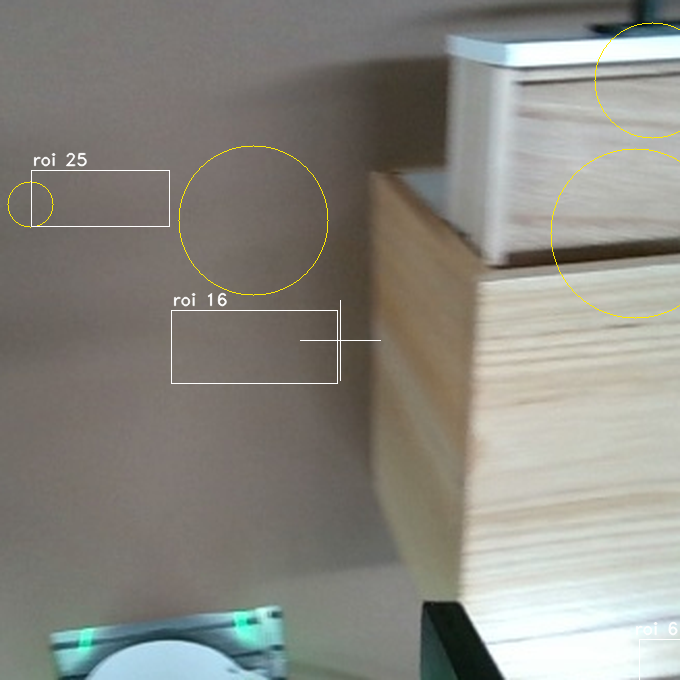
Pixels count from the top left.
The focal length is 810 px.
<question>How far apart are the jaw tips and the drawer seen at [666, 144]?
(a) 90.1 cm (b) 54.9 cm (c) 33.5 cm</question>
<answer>c</answer>
